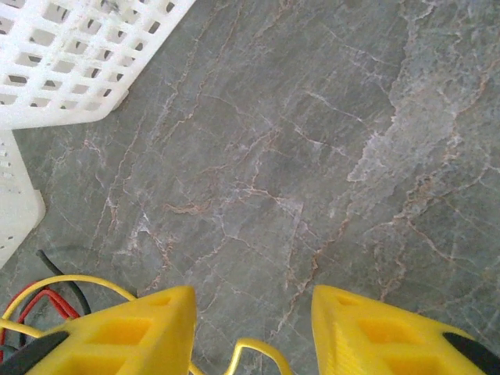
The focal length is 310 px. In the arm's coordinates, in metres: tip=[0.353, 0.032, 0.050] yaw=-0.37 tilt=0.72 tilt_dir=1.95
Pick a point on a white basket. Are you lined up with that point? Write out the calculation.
White basket: at (73, 55)
Spot straight below the gripper: (298, 275)
Offset right in the image ≈ -0.073 m
Offset up in the image ≈ 0.089 m
Image right, in the arm's axes = (cos(yaw), sin(yaw)) = (cos(-0.37), sin(-0.37)) = (0.932, -0.362)
Image up, in the arm's axes = (-sin(yaw), cos(yaw)) = (0.362, 0.932)
Move = offset right * image right + offset up * image up = -0.073 * (0.932, -0.362) + 0.089 * (0.362, 0.932) = (-0.036, 0.109) m
New position = tip + move = (0.353, 0.032) + (-0.036, 0.109) = (0.317, 0.141) m
Distance to move = sqrt((-0.036)^2 + 0.109^2) = 0.115 m
Lined up (within 0.02 m)? 0.115 >= 0.02, so no
